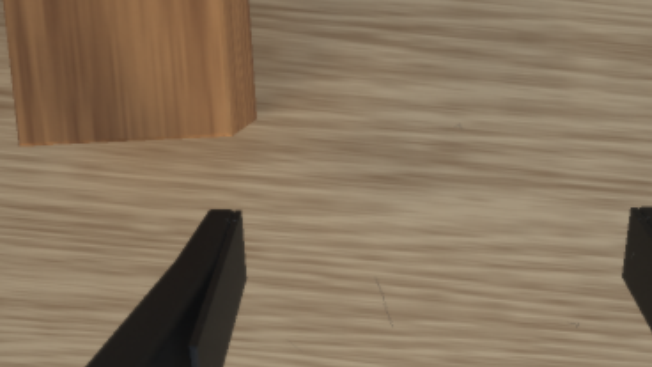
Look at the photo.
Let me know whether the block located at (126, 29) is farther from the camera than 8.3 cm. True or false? True
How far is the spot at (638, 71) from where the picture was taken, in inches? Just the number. 6.3
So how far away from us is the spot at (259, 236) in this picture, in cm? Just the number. 16.9
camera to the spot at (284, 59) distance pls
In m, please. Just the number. 0.163
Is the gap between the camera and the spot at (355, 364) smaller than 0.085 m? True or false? False
